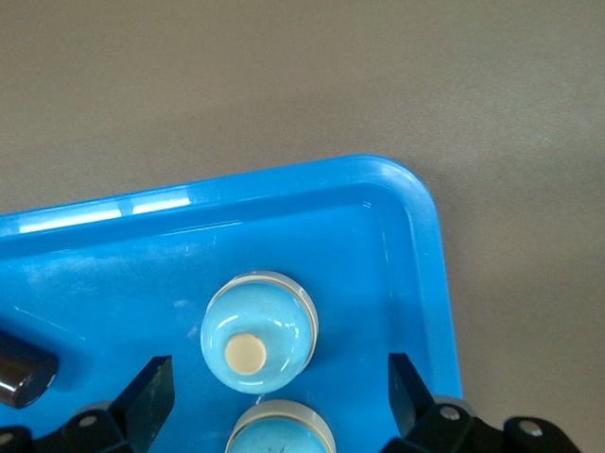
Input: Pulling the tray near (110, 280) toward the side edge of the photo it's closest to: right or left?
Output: left
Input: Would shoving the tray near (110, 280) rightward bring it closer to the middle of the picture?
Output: yes
